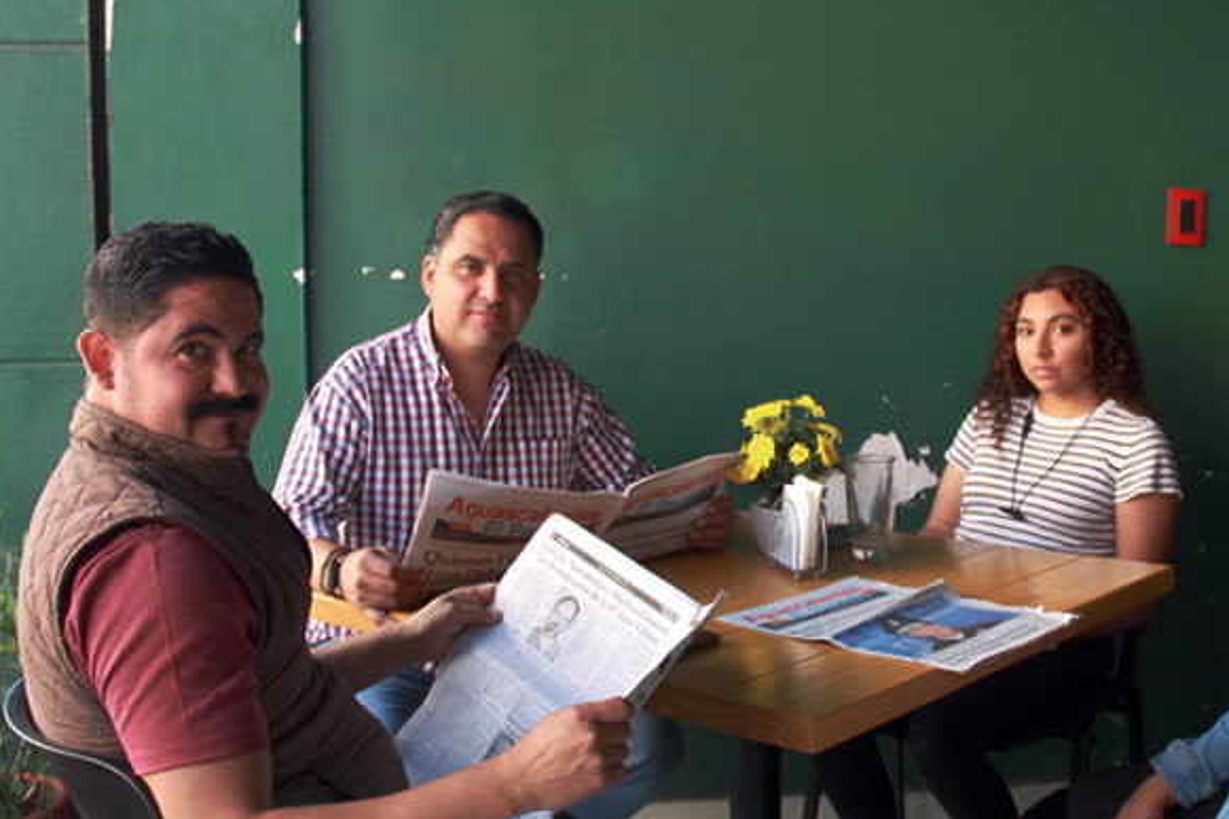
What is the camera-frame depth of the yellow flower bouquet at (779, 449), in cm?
212.1
